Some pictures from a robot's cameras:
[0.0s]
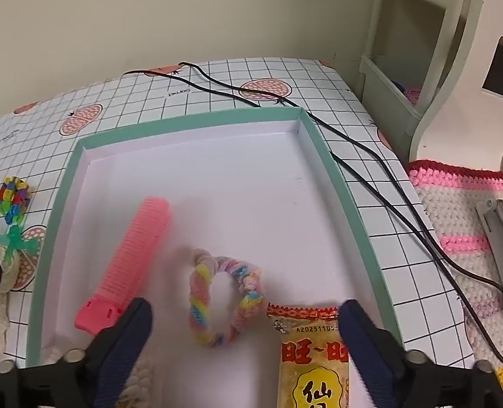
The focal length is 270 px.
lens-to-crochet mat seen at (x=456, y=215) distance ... 23 cm
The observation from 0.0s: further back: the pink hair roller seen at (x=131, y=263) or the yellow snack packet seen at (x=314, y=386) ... the pink hair roller
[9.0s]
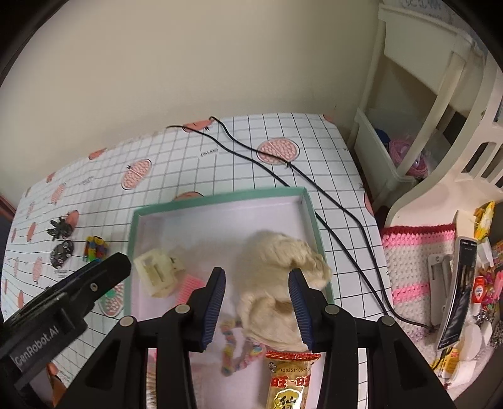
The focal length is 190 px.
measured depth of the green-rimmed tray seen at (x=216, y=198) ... 24 cm
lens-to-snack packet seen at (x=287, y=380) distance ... 14 cm
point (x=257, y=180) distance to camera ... 28 cm
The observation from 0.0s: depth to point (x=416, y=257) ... 19 cm
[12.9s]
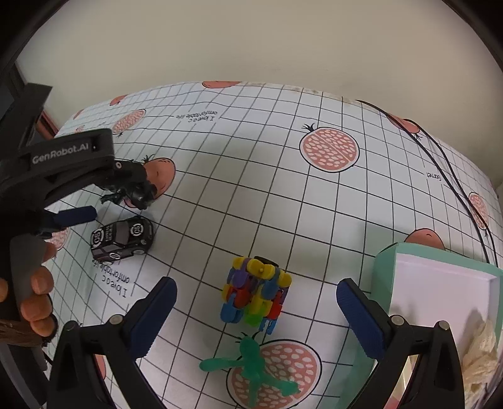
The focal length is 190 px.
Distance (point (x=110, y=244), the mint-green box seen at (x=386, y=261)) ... 21 cm
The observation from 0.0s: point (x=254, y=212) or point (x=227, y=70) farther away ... point (x=227, y=70)
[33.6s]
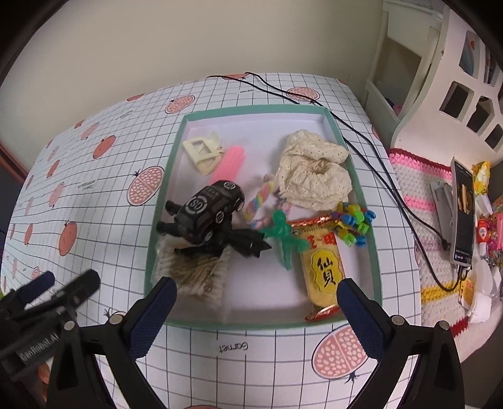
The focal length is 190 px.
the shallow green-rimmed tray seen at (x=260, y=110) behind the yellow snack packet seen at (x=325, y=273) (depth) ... 11 cm
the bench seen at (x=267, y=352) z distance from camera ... 16 cm
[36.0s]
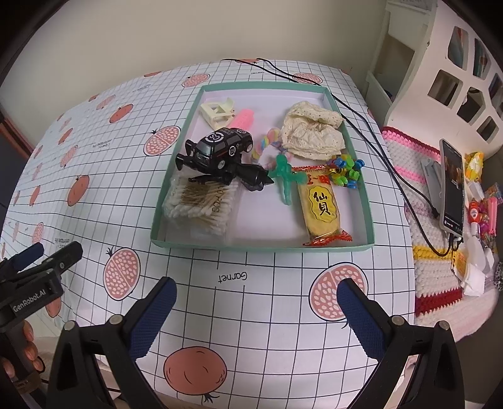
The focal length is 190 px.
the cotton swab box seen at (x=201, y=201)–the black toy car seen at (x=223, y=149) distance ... 6 cm
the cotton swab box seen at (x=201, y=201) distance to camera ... 19 cm
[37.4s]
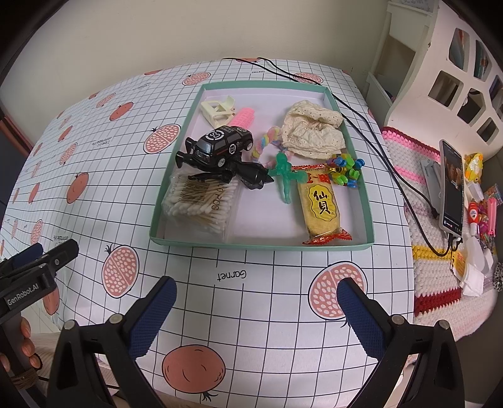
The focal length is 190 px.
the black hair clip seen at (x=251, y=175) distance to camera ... 20 cm
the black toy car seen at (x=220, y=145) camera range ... 18 cm
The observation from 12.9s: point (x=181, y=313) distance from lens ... 13 cm
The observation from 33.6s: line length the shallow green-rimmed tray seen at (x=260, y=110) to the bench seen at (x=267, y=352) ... 33 cm
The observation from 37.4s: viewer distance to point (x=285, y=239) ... 20 cm
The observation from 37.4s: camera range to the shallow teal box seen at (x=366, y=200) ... 19 cm
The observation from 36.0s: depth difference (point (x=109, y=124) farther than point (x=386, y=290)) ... 14 cm
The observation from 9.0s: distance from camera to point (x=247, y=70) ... 30 cm
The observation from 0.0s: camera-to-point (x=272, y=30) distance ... 41 cm
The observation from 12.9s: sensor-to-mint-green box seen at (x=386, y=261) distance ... 11 cm
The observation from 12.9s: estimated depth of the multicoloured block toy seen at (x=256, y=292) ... 10 cm
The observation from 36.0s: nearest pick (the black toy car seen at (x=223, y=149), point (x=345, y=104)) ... the black toy car seen at (x=223, y=149)
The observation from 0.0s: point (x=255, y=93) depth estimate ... 33 cm
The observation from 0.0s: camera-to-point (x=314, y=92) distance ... 34 cm
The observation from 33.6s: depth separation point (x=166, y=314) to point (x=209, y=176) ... 16 cm
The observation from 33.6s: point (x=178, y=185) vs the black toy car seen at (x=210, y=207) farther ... point (x=178, y=185)
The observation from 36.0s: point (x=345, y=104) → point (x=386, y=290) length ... 33 cm
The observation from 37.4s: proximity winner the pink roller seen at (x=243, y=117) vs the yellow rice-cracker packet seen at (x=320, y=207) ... the yellow rice-cracker packet
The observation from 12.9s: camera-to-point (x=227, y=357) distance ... 11 cm
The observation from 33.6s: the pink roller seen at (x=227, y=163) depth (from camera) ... 22 cm
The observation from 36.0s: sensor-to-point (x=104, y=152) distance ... 28 cm
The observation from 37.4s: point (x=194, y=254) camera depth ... 20 cm
